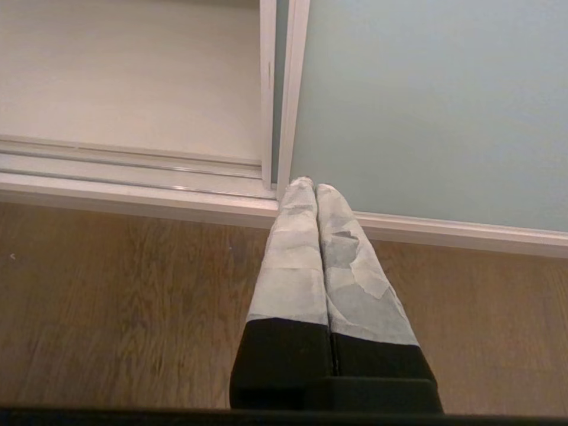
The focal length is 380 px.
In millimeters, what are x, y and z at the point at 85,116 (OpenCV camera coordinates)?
(-412, -199, 780)

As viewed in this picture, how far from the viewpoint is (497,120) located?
455 mm

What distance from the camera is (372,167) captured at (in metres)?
0.57

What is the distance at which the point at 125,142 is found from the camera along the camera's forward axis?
2.497 feet

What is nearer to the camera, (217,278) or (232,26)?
(217,278)

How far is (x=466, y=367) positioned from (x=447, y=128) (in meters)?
0.47

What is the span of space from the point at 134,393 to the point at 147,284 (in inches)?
7.43

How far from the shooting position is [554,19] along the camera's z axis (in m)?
0.34

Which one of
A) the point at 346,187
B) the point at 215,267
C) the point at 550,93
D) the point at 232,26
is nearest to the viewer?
the point at 550,93

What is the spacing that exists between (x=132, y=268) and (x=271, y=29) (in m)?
0.53

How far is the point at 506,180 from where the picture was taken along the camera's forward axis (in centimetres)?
56.8

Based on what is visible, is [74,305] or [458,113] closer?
[458,113]

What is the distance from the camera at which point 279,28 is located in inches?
15.46

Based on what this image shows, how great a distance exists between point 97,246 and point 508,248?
2.715 ft

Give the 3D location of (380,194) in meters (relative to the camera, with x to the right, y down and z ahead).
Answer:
(0.160, -0.030, 0.638)

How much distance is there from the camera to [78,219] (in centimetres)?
76.6

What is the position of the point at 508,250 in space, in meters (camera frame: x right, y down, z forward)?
(0.464, 0.078, 0.791)

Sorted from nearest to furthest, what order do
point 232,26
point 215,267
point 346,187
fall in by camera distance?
point 346,187 < point 215,267 < point 232,26

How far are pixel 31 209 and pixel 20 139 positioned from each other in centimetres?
14.3

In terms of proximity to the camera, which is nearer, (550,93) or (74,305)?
(550,93)

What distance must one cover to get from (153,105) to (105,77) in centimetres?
13.7

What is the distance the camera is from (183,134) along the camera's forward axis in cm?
77.6

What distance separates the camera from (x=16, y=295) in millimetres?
695
